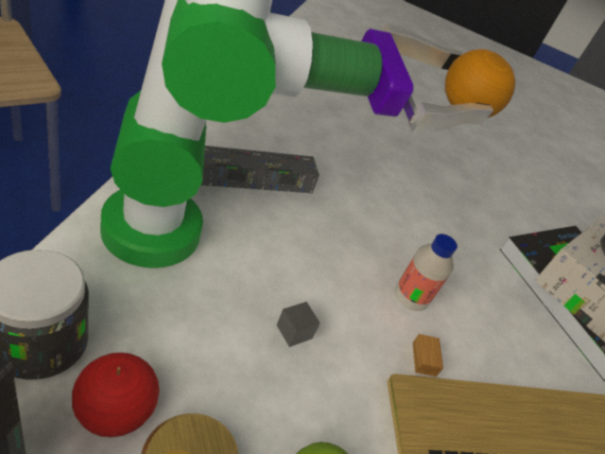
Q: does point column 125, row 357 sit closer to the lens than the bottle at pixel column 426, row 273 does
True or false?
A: True
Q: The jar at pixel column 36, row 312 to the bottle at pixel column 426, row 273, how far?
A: 43.1 cm
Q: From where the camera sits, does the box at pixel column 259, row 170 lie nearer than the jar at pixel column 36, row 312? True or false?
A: False
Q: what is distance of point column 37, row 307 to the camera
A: 48.9 cm
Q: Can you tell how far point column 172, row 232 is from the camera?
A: 67.4 cm
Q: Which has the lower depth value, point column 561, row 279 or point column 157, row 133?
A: Point column 157, row 133
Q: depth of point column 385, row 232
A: 83.2 cm
